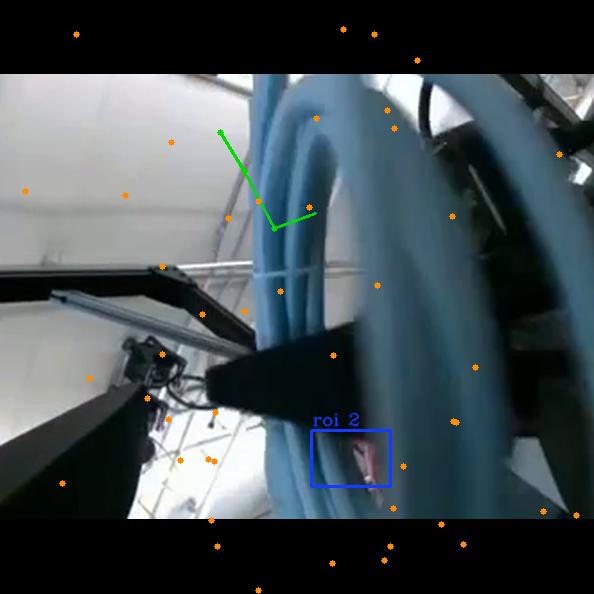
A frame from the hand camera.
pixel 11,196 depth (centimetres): 228
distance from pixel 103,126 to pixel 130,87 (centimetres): 20
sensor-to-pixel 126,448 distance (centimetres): 9
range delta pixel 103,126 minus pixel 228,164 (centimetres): -56
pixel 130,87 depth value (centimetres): 240
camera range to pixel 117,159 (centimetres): 252
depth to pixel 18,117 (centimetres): 215
